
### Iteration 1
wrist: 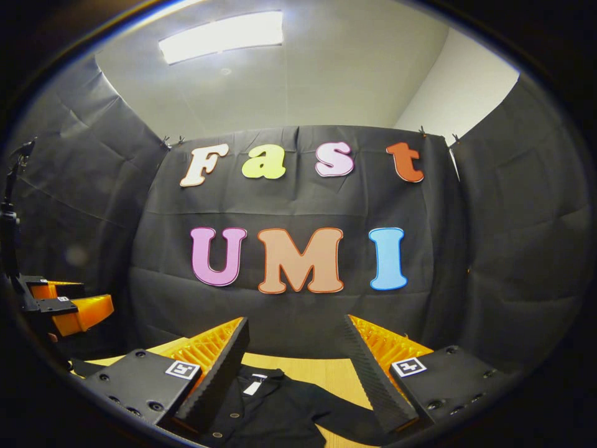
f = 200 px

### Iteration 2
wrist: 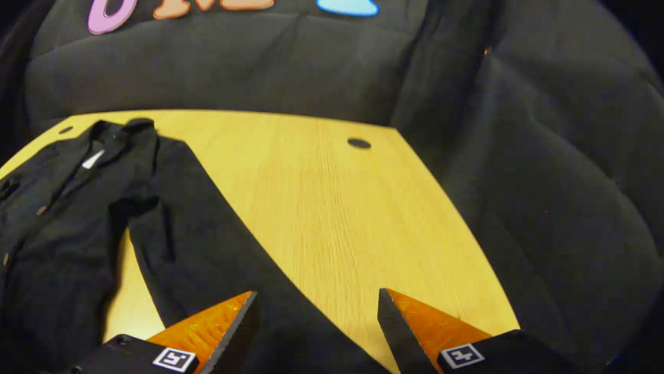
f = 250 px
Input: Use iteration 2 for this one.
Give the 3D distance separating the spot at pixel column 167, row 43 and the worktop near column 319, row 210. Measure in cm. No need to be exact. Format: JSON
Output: {"answer_cm": 72}
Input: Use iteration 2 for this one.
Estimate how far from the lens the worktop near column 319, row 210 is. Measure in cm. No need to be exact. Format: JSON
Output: {"answer_cm": 35}
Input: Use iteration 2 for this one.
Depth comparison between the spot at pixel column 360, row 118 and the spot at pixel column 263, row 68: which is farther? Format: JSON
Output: {"answer": "spot at pixel column 360, row 118"}
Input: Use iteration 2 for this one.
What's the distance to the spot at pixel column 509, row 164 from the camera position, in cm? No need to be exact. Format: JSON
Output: {"answer_cm": 68}
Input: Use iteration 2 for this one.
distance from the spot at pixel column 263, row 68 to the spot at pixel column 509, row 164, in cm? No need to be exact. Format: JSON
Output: {"answer_cm": 82}
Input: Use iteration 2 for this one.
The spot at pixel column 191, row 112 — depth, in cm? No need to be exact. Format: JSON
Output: {"answer_cm": 63}
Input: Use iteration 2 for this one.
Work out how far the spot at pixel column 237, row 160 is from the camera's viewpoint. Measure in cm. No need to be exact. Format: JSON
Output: {"answer_cm": 43}
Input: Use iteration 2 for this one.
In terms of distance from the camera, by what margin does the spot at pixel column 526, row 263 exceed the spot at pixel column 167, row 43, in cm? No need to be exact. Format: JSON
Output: {"answer_cm": 10}
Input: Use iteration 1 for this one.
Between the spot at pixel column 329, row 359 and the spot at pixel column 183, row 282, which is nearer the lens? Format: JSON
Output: {"answer": "spot at pixel column 329, row 359"}
